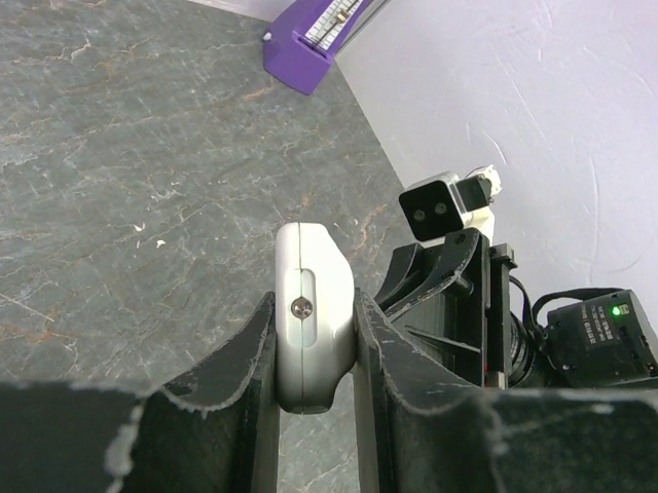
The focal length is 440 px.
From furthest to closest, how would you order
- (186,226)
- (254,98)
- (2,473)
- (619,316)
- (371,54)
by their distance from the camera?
(371,54) → (254,98) → (186,226) → (619,316) → (2,473)

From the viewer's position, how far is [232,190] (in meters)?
0.531

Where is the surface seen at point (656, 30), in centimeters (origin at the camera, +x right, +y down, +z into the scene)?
(44.2, -29.2, 59.3)

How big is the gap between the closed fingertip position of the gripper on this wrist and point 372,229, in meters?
0.549

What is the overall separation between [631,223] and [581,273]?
0.104 meters

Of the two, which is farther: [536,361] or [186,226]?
[186,226]

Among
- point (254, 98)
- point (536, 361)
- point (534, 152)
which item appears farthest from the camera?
point (534, 152)

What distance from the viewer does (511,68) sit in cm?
71.2

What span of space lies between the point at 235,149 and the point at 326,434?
0.358m

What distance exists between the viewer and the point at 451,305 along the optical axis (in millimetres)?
256

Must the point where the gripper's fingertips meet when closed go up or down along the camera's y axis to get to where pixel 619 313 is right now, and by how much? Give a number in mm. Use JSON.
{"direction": "down", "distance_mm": 23}

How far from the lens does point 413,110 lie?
0.822 m

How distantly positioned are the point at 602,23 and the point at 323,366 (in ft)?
2.421

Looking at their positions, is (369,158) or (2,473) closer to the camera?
(2,473)

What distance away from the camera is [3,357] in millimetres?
313

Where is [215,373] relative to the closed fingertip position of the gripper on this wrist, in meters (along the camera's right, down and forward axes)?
(-0.018, 0.004, -0.066)

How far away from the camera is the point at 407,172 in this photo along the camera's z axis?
828 millimetres

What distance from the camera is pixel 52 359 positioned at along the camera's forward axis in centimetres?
33.2

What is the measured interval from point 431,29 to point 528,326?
25.42 inches

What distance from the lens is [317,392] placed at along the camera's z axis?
0.109 metres

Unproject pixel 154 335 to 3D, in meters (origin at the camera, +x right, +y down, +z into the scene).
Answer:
(-0.156, 0.079, 0.393)

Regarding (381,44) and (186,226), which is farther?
(381,44)

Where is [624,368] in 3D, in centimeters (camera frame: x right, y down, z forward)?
(18.2, 7.5, 27.1)

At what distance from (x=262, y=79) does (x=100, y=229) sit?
0.372 m

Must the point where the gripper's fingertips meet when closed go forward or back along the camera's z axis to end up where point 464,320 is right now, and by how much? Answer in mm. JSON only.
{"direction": "forward", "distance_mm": 105}

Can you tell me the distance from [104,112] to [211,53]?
214 millimetres

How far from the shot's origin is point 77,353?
0.346 meters
